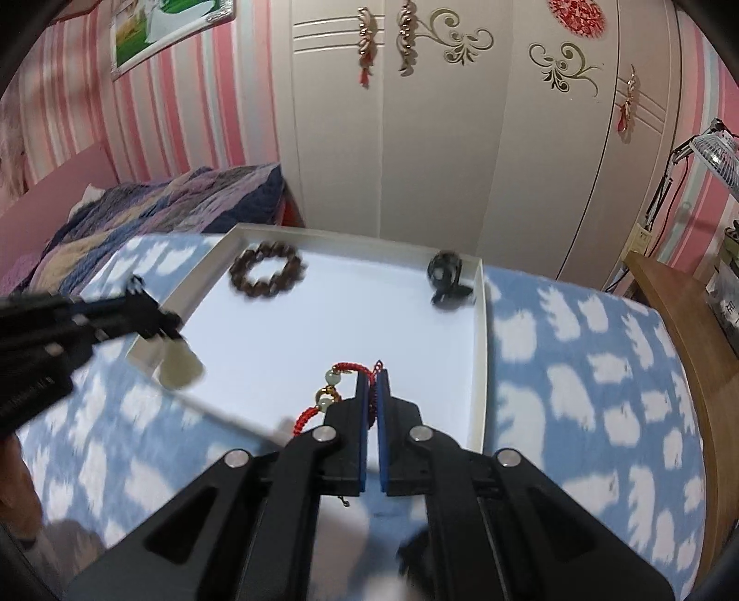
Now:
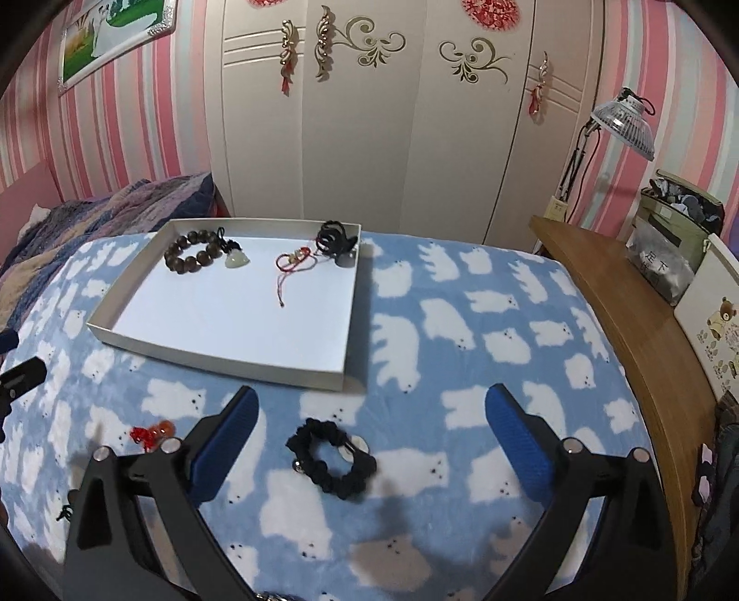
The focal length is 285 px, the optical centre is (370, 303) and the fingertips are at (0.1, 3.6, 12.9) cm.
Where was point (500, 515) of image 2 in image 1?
out of view
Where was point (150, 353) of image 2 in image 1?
[209, 412]
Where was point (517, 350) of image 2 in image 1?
[629, 429]
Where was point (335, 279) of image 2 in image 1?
[445, 328]
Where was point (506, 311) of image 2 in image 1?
[623, 380]
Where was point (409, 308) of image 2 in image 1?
[535, 376]
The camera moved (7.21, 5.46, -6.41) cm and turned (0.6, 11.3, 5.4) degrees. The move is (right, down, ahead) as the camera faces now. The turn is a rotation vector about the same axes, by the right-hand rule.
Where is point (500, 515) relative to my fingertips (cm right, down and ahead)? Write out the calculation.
In image 1: out of view, so can't triangulate
Estimated depth ≈ 16.8 cm
Right of the camera ≈ 10.8 cm
Down from the camera ≈ 17.5 cm
Offset = (right, down, depth) − fingertips = (10.8, 17.5, 16.8) − (0.1, 3.6, 12.9) = (10.7, 13.9, 3.9) cm
Is that point where the fingertips would close? no
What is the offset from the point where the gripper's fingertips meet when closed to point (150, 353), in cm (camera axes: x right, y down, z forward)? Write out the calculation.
In image 1: (209, 412)
Lens distortion: too large to triangulate
Estimated depth ≈ 23.2 cm
Right of the camera ≈ -23.2 cm
Down from the camera ≈ 5.3 cm
Offset = (right, down, depth) − fingertips = (-23.2, 5.3, 23.2) − (0.1, 3.6, 12.9) = (-23.3, 1.7, 10.3) cm
Is that point where the fingertips would close? no
